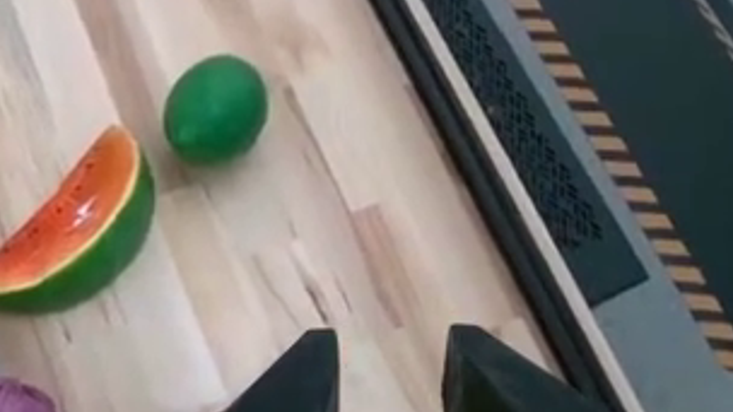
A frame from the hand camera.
| the spot at (399, 20) depth beyond the spot at (80, 345) | 162 millimeters |
| Euclidean the spot at (370, 59)–the spot at (80, 345) | 315 millimeters |
| distance the spot at (399, 20) to the spot at (8, 39) | 302 millimeters |
| depth of the spot at (541, 251) | 583 millimeters |
| depth of the spot at (8, 39) | 555 millimeters |
| camera range to the spot at (579, 336) | 561 millimeters |
